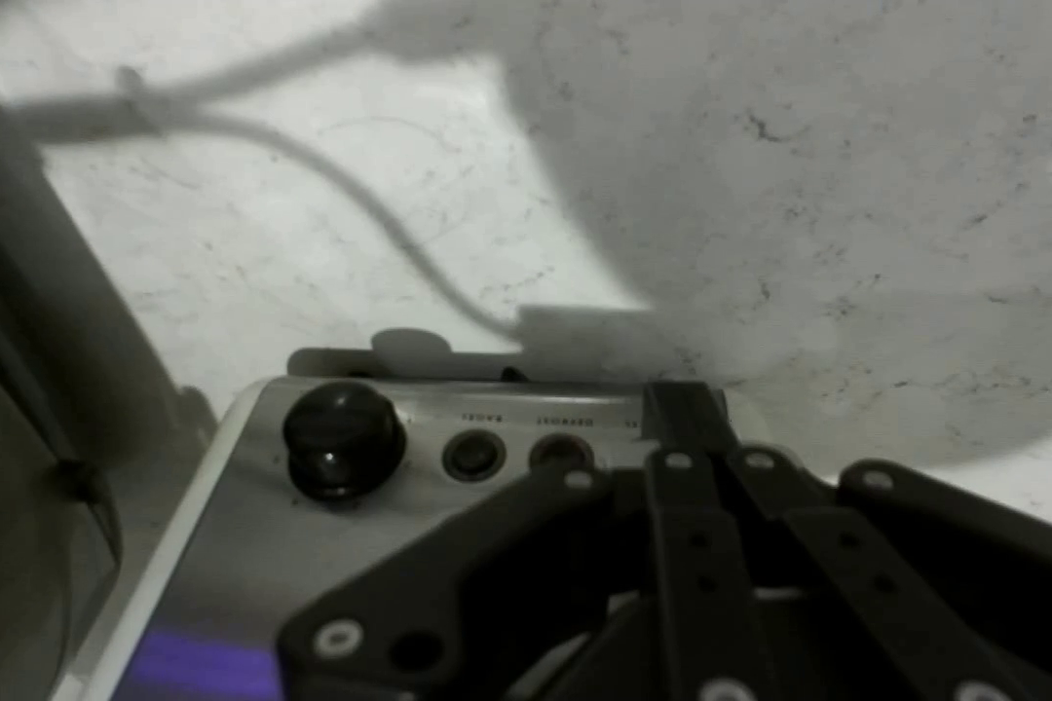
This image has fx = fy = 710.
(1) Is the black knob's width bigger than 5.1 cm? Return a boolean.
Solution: false
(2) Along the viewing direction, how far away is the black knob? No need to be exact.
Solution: 17 cm
